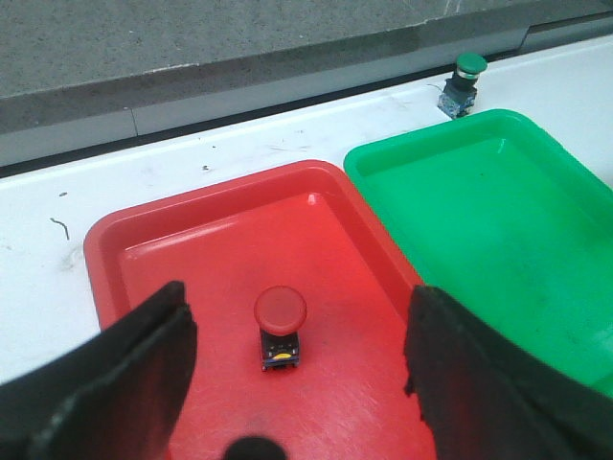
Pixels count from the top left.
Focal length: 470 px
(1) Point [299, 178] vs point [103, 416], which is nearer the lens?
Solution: point [103, 416]
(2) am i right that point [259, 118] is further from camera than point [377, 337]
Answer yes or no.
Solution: yes
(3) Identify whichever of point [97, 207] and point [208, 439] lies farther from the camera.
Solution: point [97, 207]
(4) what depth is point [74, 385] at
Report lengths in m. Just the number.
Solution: 0.069
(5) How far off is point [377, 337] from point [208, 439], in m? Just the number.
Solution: 0.158
